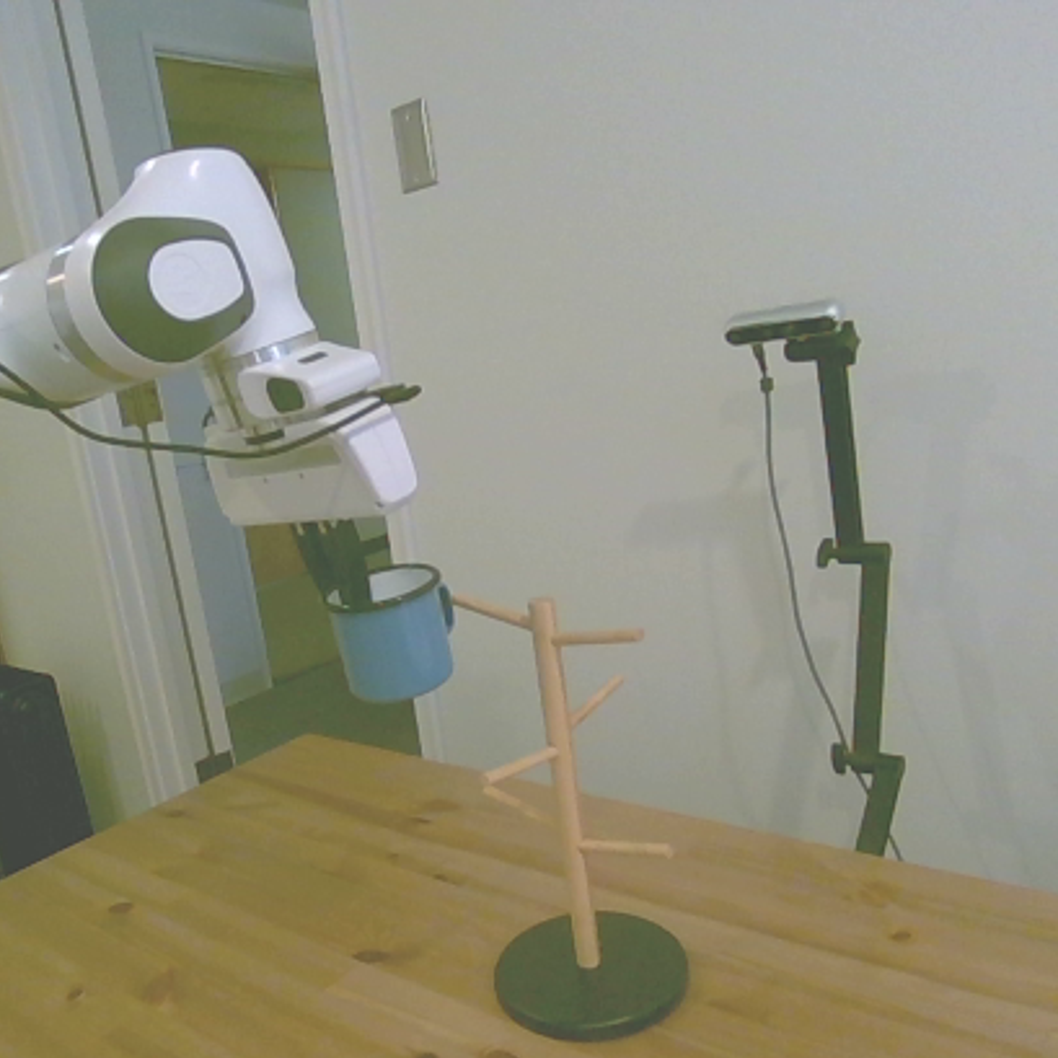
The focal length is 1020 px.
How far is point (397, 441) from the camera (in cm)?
67.6
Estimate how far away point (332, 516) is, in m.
0.73
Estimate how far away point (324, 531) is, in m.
0.74
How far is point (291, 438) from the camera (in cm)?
70.4
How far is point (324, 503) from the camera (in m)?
0.71
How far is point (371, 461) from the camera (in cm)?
66.1
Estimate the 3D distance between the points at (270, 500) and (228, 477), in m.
0.05
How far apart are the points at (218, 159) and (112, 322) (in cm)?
14.3
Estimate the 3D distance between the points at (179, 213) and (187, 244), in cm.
3.3
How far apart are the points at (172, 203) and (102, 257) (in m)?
0.07
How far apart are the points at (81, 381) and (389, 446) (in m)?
0.20
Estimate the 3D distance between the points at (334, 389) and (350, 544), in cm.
13.4
